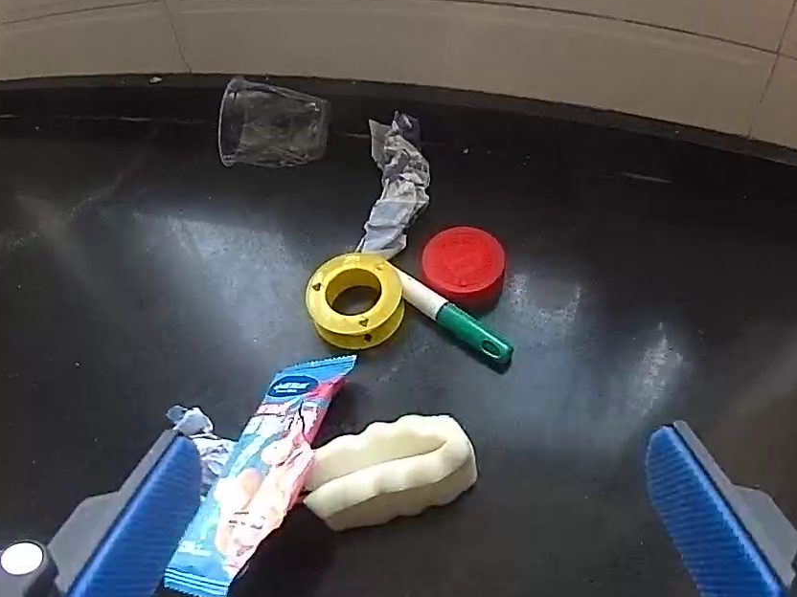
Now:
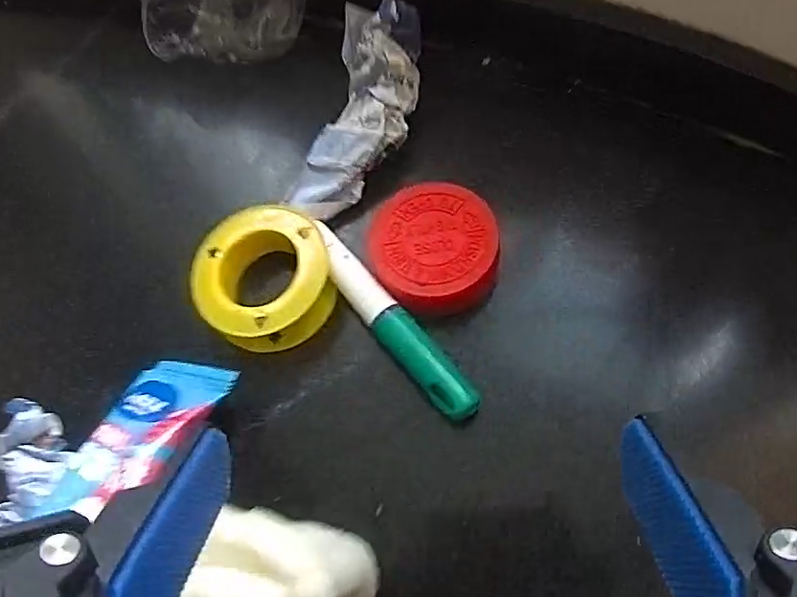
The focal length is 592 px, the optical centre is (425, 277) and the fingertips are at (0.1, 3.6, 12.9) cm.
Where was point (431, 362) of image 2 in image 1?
[479, 330]
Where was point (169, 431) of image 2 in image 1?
[320, 393]
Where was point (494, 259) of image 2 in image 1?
[503, 265]
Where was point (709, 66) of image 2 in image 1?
[612, 132]
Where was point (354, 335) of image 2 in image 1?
[421, 328]
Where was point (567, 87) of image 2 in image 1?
[522, 161]
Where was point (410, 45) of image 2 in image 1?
[416, 144]
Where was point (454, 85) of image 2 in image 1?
[447, 168]
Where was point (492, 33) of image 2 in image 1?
[467, 132]
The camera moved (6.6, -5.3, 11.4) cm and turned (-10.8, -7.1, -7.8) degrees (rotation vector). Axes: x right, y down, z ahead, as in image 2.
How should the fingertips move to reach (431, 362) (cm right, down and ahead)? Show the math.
Match in image 1: (479, 330)
Lens distortion: small
Corrected for the turn = (479, 330) rotated by (10.8, 7.1, 7.8) degrees = (554, 230)
Parallax in y = 230 - 362 = -132 px
Pixels from centre = 230 - 277 = -47 px
Depth = (focal length * move down - pixels from centre * move ahead) / parallax = (592 * (-5.3) - (-47) * 11.4) / (-132) = (-3137.6 - (-535.8)) / (-132) = -2601.8 / (-132) = 19.7 cm
Right of the camera = (x - centre x) * depth / focal length = (431 - 425) * 19.7 / 592 = 0.2 cm
Down from the camera = (y - centre y) * depth / focal length = (362 - 277) * 19.7 / 592 = 2.8 cm
Offset = (right, down, depth) - fingertips = (0.2, 2.8, 19.7) - (0.1, 3.6, 12.9) = (0.1, -0.8, 6.8) cm
Is that point where the fingertips would close? no
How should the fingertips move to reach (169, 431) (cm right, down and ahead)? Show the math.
Match in image 1: (320, 393)
Lens distortion: too large to triangulate
Estimated depth: about 17.9 cm
Right of the camera: about -8.5 cm
Down from the camera: about 5.1 cm
Offset = (right, down, depth) - fingertips = (-8.5, 5.1, 17.9) - (0.1, 3.6, 12.9) = (-8.6, 1.5, 5.0) cm
Is that point where the fingertips would close? no
